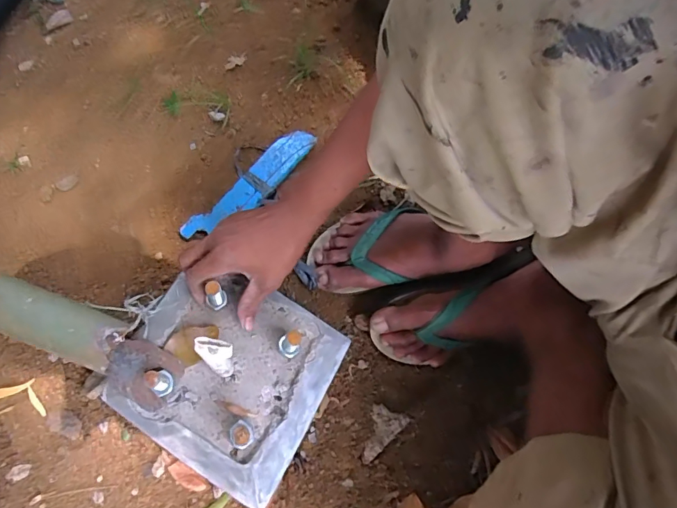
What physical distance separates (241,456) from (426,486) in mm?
225

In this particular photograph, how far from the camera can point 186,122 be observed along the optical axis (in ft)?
2.194

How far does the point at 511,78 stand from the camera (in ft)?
0.708

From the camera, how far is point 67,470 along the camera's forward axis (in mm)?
467

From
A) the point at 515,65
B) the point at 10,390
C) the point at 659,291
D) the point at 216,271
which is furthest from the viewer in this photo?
the point at 10,390

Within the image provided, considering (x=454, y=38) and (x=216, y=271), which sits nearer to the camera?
(x=454, y=38)

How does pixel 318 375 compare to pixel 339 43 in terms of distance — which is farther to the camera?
pixel 339 43

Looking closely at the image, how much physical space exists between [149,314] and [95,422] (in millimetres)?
153

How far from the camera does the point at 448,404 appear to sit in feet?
1.933

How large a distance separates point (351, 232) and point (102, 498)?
16.61 inches

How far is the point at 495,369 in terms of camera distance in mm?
597

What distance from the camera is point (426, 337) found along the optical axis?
554mm

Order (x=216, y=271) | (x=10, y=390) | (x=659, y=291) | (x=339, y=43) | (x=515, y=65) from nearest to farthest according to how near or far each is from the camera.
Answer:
(x=515, y=65)
(x=659, y=291)
(x=216, y=271)
(x=10, y=390)
(x=339, y=43)

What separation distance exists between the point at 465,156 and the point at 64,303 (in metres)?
0.391

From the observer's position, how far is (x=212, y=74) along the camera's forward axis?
2.329ft

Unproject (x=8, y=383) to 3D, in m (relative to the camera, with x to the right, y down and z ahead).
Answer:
(-0.404, 0.158, 0.493)

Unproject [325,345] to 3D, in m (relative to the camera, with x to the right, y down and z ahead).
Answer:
(-0.019, 0.099, 0.501)

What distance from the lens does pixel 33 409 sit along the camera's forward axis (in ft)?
1.592

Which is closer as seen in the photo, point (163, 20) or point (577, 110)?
point (577, 110)

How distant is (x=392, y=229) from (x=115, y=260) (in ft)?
1.247

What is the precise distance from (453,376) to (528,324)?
0.407 feet

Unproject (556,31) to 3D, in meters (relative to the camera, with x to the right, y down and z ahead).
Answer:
(0.085, -0.090, 0.189)

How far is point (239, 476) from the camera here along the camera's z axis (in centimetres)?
44.0
